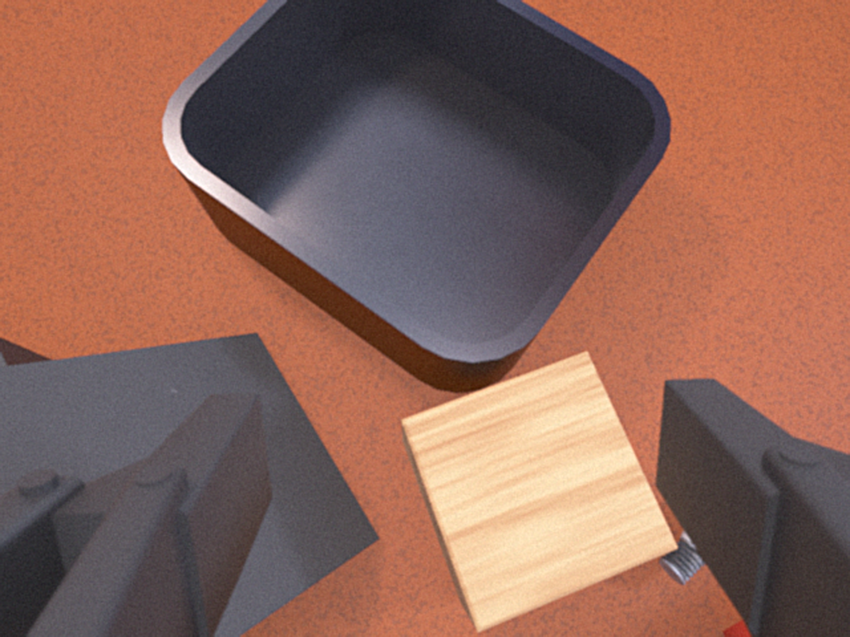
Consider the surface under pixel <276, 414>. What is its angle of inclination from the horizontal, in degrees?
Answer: 52°
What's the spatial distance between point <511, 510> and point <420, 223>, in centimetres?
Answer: 13.5 centimetres
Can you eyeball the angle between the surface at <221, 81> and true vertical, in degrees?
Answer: 0°
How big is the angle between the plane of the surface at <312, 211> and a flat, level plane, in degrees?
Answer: 0°
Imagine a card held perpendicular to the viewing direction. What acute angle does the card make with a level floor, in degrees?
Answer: 17°
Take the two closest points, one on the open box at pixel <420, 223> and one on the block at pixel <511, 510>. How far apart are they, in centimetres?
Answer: 0.8 centimetres
